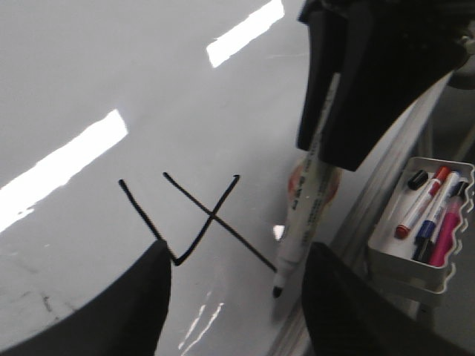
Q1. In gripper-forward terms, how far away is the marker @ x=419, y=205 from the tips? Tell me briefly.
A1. 13.3 inches along the approach axis.

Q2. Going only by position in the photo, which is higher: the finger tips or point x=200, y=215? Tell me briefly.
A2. Point x=200, y=215 is higher in the photo.

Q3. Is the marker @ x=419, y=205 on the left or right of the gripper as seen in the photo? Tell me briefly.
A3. From what I can see, right.

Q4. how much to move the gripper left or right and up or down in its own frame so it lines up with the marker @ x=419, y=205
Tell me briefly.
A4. Move the gripper 9.7 inches right and 6.0 inches down.

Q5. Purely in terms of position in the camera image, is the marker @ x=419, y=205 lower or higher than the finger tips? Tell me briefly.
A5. The marker @ x=419, y=205 is higher in the camera image.

